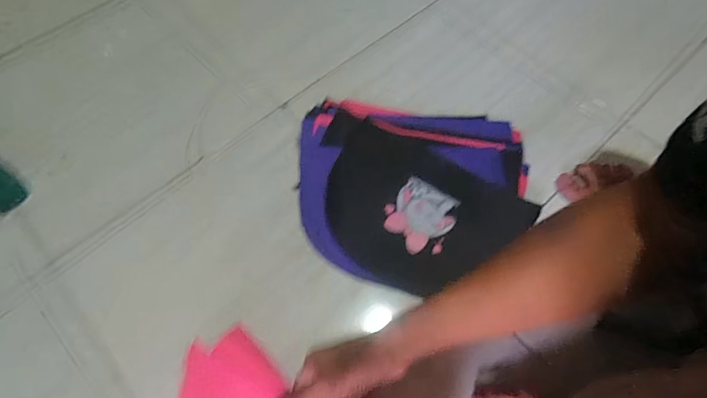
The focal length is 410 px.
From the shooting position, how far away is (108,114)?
26.84 inches

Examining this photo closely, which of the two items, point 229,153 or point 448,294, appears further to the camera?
point 229,153

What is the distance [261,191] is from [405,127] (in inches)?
9.52

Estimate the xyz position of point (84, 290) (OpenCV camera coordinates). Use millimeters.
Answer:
(-345, 117, 531)

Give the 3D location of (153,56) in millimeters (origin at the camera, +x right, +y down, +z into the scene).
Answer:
(-352, -250, 729)

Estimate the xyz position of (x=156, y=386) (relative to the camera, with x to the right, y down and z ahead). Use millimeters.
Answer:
(-235, 224, 495)

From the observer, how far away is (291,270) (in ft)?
1.84

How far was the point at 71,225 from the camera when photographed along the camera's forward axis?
587mm

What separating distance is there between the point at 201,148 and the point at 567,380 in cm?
58.4

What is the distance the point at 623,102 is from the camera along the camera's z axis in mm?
707

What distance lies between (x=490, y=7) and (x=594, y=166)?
37.9cm

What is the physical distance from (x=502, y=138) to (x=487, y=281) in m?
0.35

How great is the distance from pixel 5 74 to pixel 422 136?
2.212 ft

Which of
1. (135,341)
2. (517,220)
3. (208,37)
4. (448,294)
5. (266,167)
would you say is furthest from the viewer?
(208,37)

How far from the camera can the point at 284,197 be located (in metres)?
0.61

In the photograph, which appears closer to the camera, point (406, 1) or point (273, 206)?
point (273, 206)

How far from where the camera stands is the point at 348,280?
56.3 centimetres

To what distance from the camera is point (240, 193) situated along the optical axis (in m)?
0.61

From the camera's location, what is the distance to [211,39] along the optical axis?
73.7 cm

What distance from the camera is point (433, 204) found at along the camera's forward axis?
0.59 m

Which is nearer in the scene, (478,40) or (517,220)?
(517,220)

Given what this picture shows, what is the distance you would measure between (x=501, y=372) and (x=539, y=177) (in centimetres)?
29.2

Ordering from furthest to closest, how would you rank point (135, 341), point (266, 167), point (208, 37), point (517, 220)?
point (208, 37)
point (266, 167)
point (517, 220)
point (135, 341)
